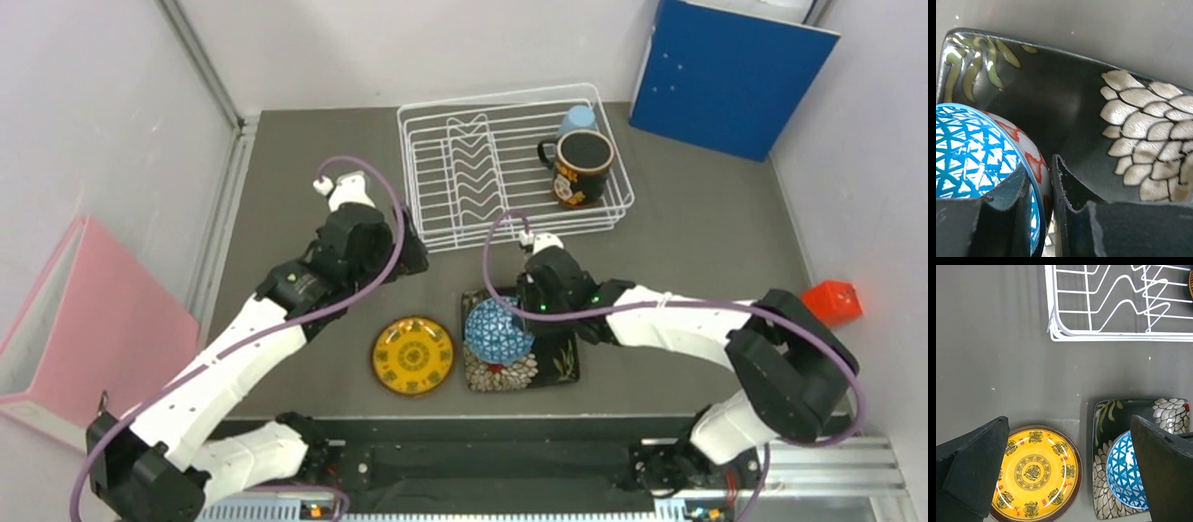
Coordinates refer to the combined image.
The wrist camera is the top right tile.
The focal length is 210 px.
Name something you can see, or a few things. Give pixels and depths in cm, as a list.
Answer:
- blue mosaic bowl [958, 150]: 15.7 cm
- black floral plate [1092, 96]: 14.4 cm

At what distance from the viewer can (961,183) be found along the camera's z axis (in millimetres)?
165

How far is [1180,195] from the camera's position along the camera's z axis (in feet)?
0.44

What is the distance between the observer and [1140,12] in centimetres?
14.0

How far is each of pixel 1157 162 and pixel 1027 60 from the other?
111mm

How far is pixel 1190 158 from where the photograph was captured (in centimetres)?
12.9

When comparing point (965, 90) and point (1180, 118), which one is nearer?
point (1180, 118)

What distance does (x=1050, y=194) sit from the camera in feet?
0.37

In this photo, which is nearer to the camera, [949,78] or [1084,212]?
[1084,212]

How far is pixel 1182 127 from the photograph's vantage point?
0.423 feet

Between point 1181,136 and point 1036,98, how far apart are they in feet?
0.32

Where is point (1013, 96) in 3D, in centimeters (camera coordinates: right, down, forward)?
(-4.0, -2.5, 16.0)

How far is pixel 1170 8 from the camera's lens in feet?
0.45

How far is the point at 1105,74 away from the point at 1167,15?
2.19 inches

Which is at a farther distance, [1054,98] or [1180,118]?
[1054,98]

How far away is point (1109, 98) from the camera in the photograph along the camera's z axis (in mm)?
141

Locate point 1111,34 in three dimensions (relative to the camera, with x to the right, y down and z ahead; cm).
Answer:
(3.2, -6.5, 14.7)
